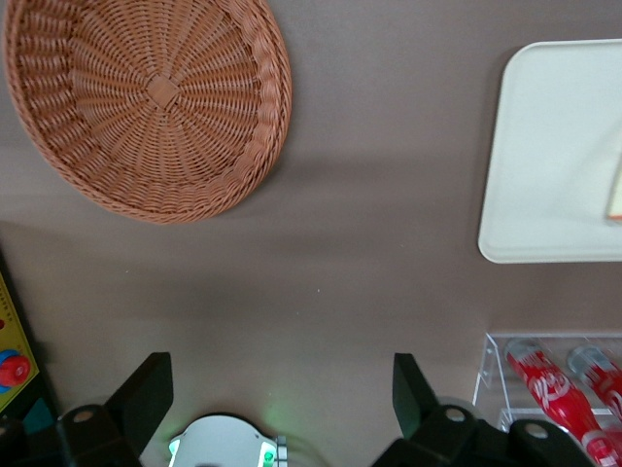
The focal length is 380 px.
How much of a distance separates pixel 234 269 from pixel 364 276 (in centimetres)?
18.4

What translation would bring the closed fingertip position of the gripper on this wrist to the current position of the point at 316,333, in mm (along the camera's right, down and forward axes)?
(16, 91, 409)

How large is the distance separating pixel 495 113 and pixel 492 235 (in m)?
0.158

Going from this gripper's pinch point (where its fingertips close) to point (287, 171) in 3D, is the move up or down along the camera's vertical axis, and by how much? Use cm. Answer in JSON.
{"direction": "up", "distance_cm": 13.6}

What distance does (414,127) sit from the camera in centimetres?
44.9

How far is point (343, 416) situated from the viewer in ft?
2.104

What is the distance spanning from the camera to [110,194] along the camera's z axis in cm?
44.2

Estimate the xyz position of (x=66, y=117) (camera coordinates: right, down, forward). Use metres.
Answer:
(-0.284, -0.140, 0.431)

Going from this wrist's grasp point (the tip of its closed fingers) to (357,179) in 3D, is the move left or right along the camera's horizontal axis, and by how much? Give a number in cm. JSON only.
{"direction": "right", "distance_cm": 6.7}

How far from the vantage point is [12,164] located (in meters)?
0.480

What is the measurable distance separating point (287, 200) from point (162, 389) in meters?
0.364

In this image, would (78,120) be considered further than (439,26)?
Yes

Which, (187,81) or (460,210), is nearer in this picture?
(187,81)

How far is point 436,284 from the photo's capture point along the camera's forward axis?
53.4cm

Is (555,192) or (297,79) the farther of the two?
(555,192)

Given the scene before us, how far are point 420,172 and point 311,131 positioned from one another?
0.145 m

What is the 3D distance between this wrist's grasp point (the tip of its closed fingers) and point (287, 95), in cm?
30.5

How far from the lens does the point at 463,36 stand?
41.0 cm

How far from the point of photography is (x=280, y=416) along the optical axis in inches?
25.40

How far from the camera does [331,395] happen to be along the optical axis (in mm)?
623

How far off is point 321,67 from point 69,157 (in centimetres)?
30.5

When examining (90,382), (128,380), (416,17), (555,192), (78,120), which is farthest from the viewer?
(90,382)

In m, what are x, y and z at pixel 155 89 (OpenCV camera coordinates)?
(-0.181, -0.170, 0.430)

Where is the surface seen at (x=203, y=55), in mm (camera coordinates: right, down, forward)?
(-121, -201, 414)

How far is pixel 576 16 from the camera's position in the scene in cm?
40.0

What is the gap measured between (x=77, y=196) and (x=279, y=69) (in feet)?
1.052

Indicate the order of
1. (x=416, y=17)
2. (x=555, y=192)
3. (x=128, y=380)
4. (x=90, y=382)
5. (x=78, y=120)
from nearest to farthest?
(x=128, y=380), (x=416, y=17), (x=78, y=120), (x=555, y=192), (x=90, y=382)
